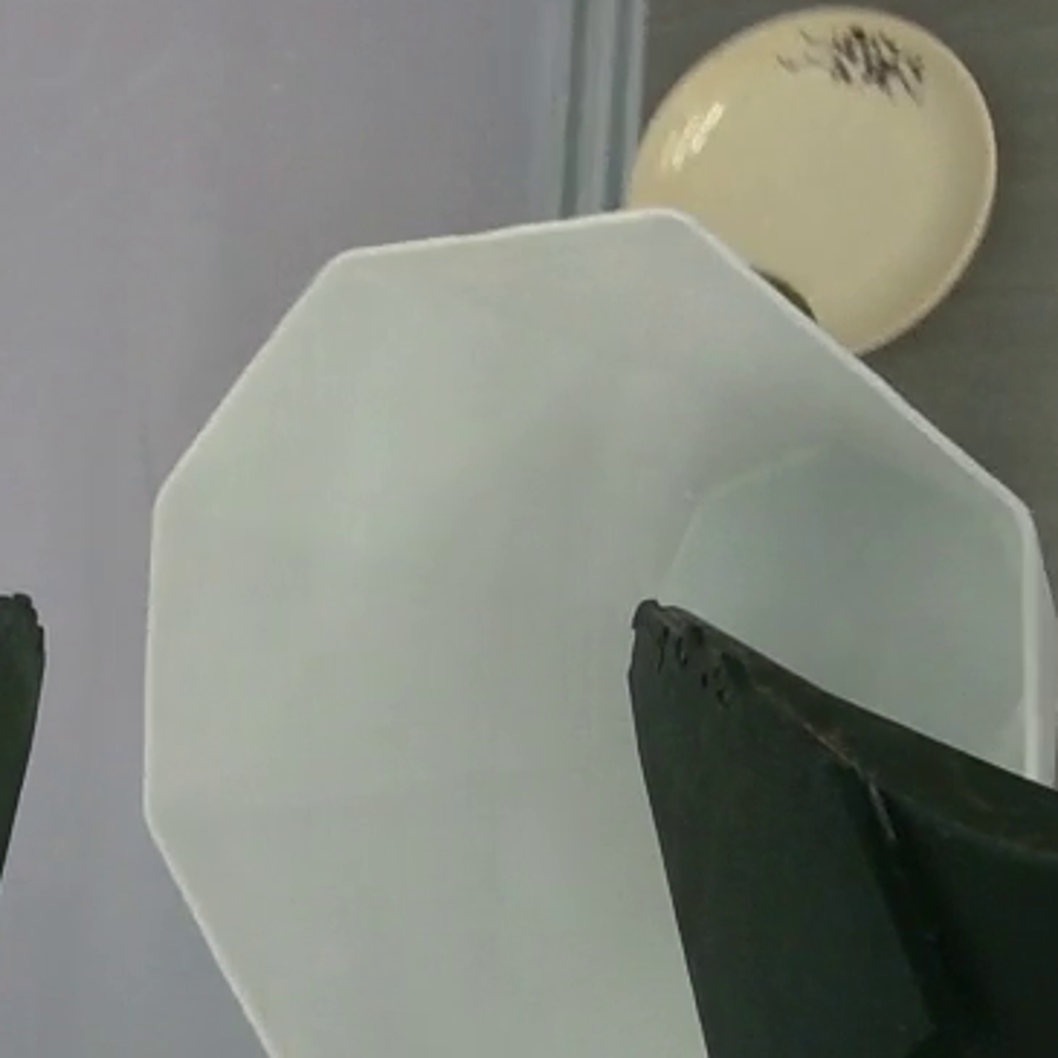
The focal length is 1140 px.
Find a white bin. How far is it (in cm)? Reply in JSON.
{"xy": [407, 844], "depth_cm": 35.4}
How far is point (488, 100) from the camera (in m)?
0.570
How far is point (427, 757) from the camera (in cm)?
37.6
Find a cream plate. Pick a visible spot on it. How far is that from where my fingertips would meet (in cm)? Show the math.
Where the fingertips would meet: at (336, 612), depth ≈ 14.9 cm
Cream plate: at (827, 140), depth ≈ 48.4 cm
Ahead = object depth - fingertip depth = 48.4 - 14.9 = 33.5 cm
Right of the fingertips ≈ 20.2 cm
Down from the fingertips ≈ -16.0 cm
Total distance = √(ahead² + right² + down²) = √(33.5² + 20.2² + (-16.0)²) = 42.3 cm
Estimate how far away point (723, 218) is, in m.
0.510
